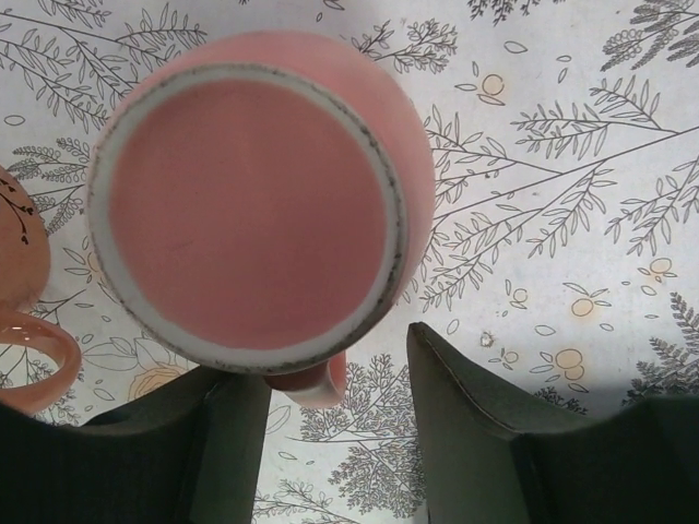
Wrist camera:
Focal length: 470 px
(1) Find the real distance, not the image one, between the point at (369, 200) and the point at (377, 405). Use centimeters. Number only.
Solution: 15.1
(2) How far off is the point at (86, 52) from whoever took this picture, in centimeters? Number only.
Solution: 17.1
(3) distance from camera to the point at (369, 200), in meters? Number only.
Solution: 0.080
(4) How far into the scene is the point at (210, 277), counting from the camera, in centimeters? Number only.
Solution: 8.7
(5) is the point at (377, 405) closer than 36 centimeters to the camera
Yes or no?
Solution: yes
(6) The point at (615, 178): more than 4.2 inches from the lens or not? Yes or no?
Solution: yes
